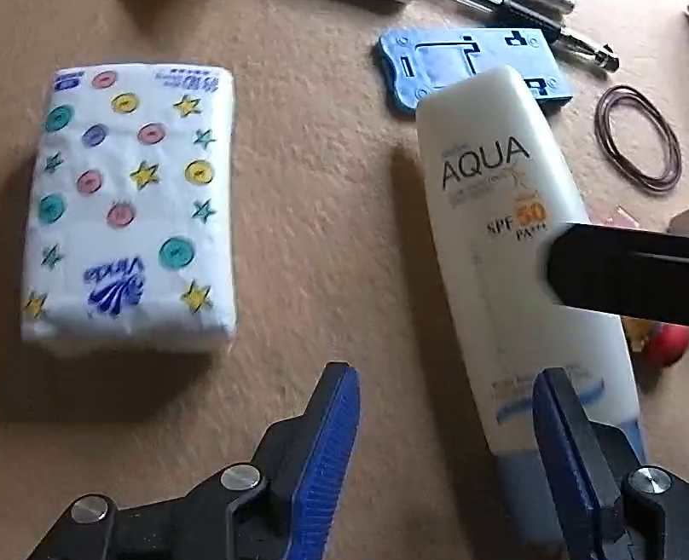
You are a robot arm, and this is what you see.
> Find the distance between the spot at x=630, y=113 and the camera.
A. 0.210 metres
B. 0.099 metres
A
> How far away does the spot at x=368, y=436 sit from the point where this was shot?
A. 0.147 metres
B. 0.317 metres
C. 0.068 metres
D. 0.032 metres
A
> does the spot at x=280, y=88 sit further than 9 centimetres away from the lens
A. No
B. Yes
B
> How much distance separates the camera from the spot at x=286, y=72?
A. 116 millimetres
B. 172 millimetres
B
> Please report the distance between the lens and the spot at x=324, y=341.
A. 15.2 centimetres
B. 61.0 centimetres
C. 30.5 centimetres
A
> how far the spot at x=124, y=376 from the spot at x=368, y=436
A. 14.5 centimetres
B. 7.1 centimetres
B
